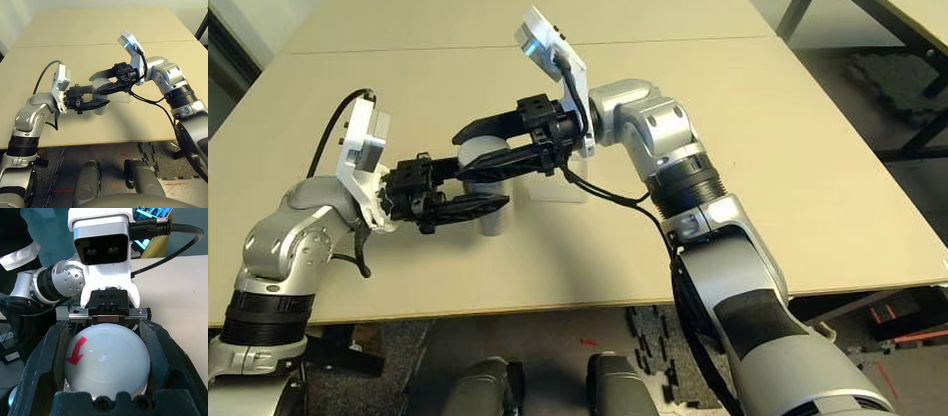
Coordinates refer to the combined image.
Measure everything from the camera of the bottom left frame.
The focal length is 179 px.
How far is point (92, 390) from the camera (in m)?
0.09
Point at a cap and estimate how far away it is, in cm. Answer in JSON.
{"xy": [106, 359], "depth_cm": 10.0}
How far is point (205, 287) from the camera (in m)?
0.45
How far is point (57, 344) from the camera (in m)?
0.10
